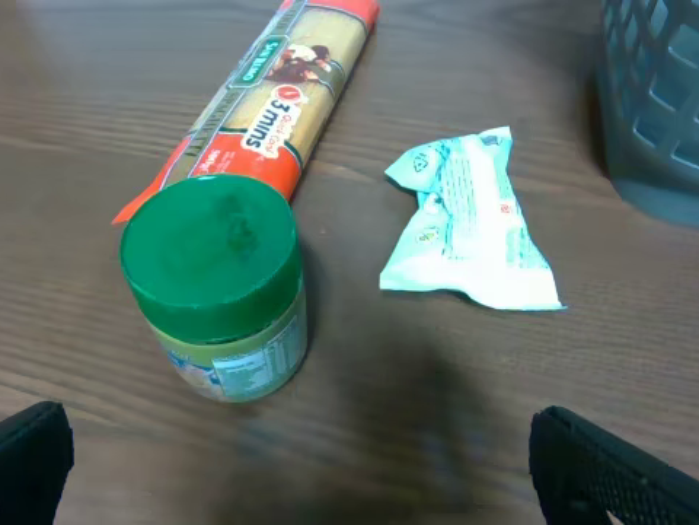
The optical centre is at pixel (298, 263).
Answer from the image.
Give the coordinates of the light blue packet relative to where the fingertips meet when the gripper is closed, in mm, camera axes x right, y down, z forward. (83, -55, 131)
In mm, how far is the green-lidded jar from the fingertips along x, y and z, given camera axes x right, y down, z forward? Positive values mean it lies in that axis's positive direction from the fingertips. (-27, -26, 64)
